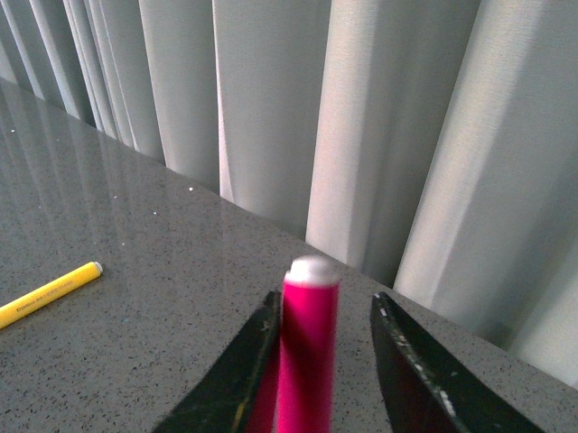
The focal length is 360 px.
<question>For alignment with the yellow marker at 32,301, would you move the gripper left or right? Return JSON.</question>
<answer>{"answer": "left"}</answer>
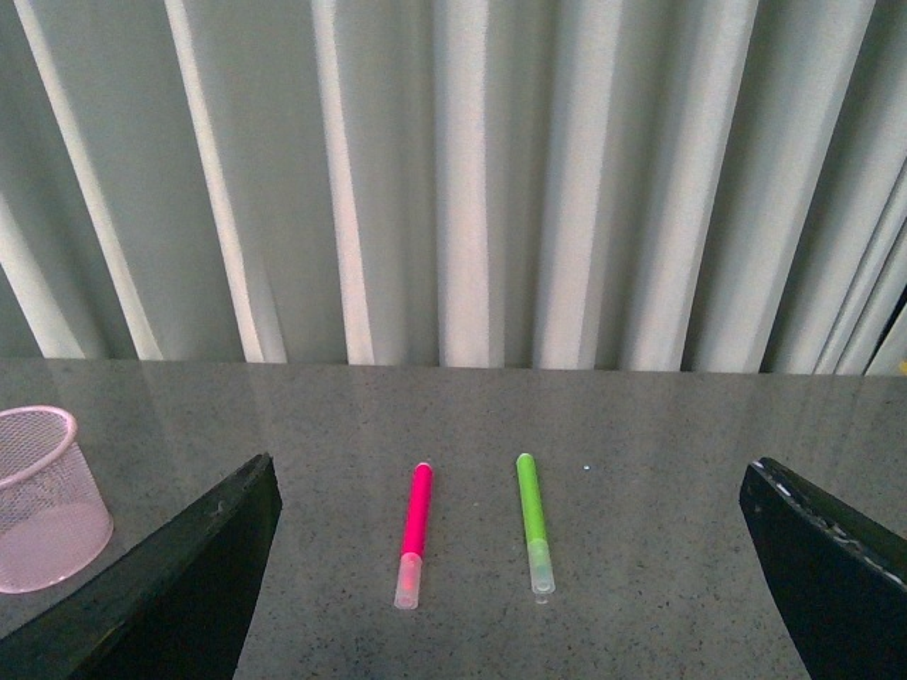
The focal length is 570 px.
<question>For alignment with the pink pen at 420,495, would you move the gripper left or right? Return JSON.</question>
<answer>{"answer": "left"}</answer>
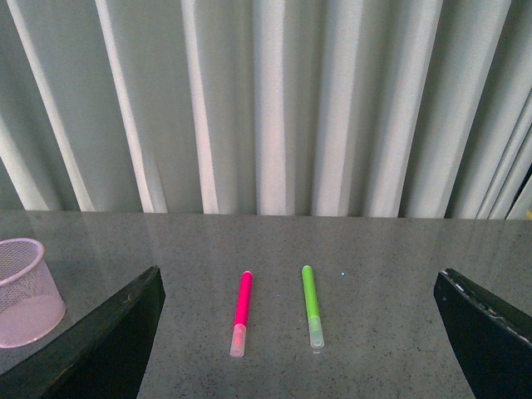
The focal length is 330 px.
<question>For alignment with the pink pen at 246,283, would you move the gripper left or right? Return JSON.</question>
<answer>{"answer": "left"}</answer>
